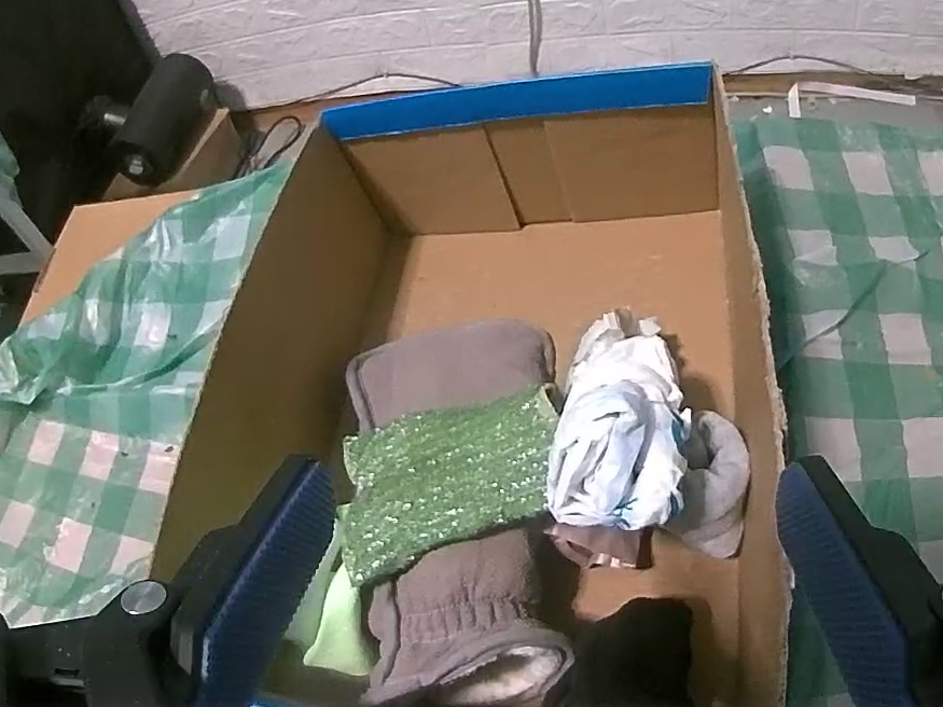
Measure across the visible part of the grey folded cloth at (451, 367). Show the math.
True size ≈ 11.3 cm
Opposite edges: (348, 392), (553, 343)
Size in pixels = √((553 − 348)² + (392 − 343)²) = 211 px
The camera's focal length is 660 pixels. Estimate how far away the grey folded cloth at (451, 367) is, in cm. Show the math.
Depth = focal length × true size ÷ size in pixels = 660 × 11.3 ÷ 211 = 35.3 cm
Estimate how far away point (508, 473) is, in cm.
25.1
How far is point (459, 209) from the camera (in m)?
0.409
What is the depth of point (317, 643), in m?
0.245
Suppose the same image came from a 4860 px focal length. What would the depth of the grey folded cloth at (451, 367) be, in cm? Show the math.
Depth = focal length × true size ÷ size in pixels = 4860 × 11.3 ÷ 211 = 260.3 cm
